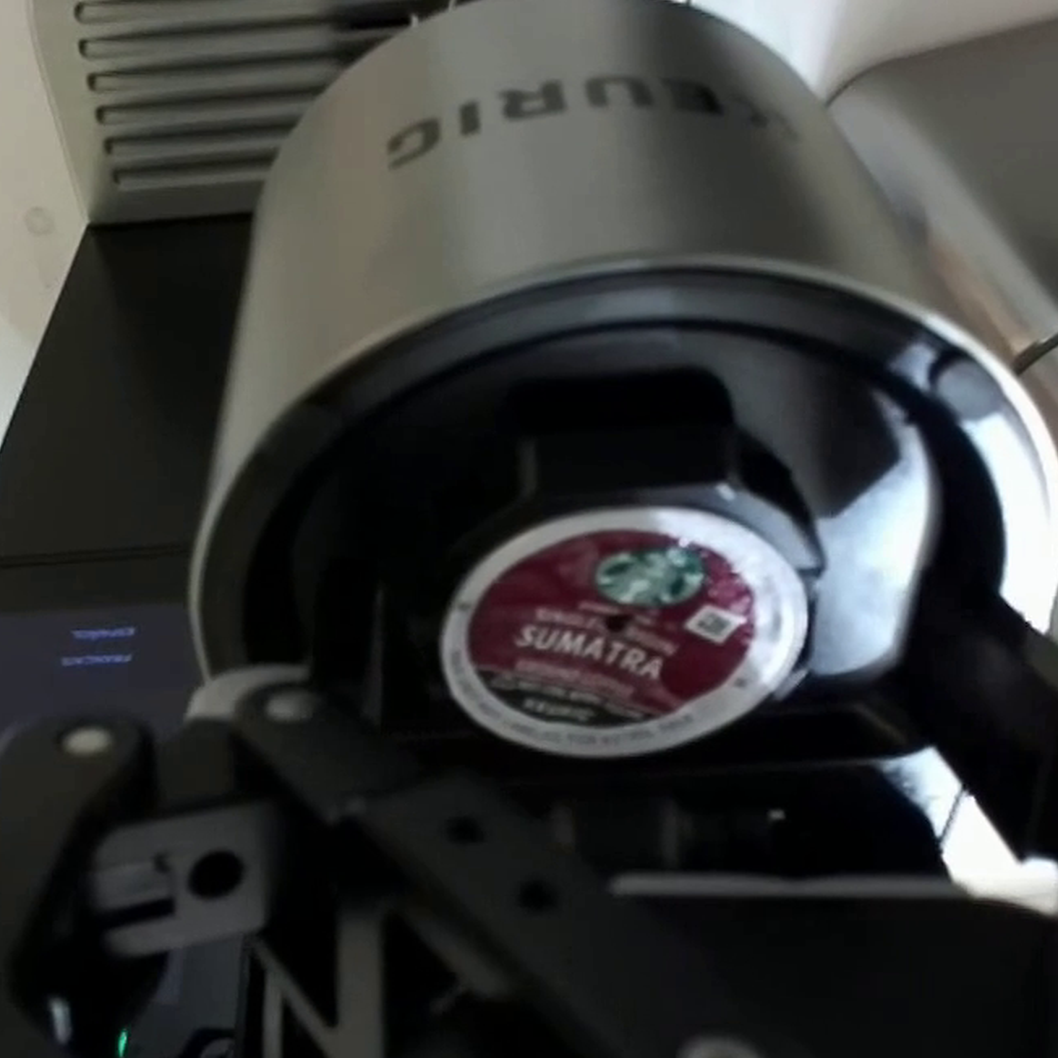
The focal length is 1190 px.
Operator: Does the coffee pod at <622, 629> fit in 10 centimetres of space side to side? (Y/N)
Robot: Y
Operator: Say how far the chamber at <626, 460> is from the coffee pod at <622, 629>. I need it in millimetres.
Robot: Looks like 31 millimetres.
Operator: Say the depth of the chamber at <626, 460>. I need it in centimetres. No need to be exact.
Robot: 15 centimetres.
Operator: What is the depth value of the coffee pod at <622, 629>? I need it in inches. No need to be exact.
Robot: Somewhere near 7 inches.
